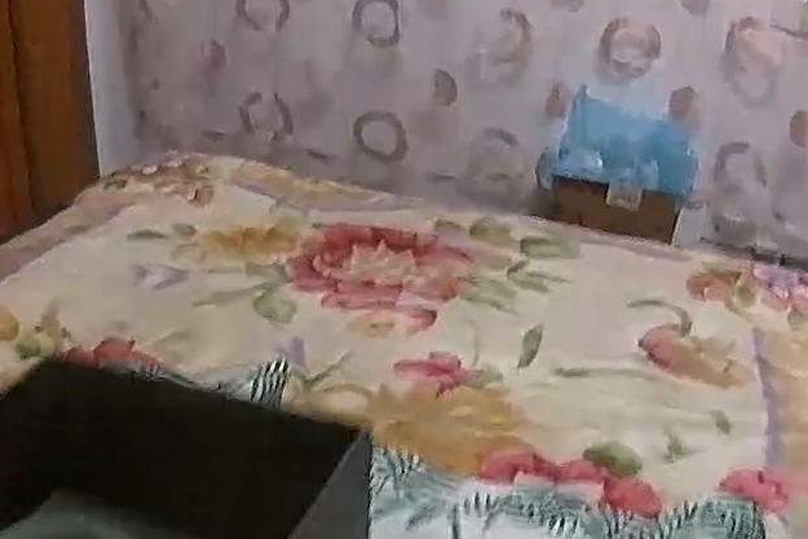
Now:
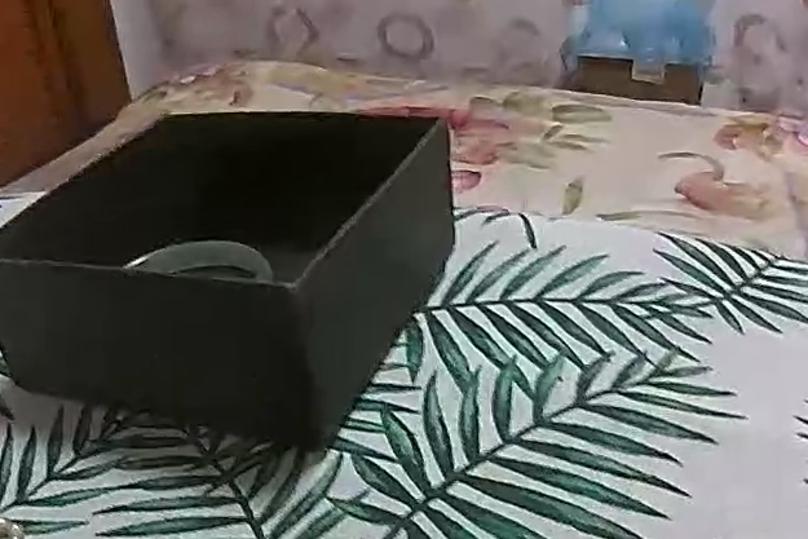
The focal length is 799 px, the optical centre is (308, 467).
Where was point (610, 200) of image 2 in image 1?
[569, 354]
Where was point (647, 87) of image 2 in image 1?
[620, 214]
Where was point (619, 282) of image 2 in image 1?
out of view
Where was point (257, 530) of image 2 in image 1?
out of view
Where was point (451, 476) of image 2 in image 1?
out of view
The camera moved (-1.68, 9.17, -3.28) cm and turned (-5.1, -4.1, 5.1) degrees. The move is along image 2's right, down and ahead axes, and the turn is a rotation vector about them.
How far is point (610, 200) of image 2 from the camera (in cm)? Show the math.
Match in image 1: (569, 354)
Lens distortion: too large to triangulate
Depth ≈ 93.7 cm
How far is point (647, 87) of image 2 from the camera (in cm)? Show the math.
Match in image 1: (620, 214)
Lens distortion: too large to triangulate
Depth ≈ 154.5 cm
